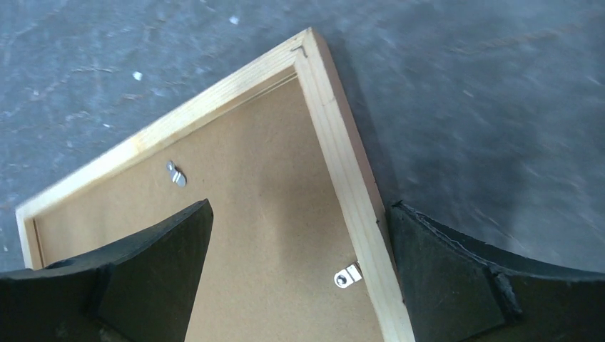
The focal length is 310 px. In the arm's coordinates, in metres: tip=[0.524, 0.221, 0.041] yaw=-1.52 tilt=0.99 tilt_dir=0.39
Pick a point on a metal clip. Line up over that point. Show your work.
Metal clip: at (347, 277)
Going straight down, the gripper lands at: (313, 203)
Gap right in the picture ≈ 0.018 m
Gap up in the picture ≈ -0.037 m
Picture right, in the arm's axes = (cos(yaw), sin(yaw)) = (cos(-1.52), sin(-1.52)) = (0.051, -0.999)
Picture up, in the arm's axes = (-sin(yaw), cos(yaw)) = (0.999, 0.051)
Move = gap right · picture right + gap up · picture up = 0.018 · (0.051, -0.999) + (-0.037) · (0.999, 0.051) = (-0.036, -0.020) m
Target = tip + move = (0.524, 0.221) + (-0.036, -0.020) = (0.488, 0.201) m
Length of the move = √((-0.036)² + (-0.020)²) = 0.041 m
Lined up to begin with (within 0.02 m)? 0.041 ≥ 0.02, so no
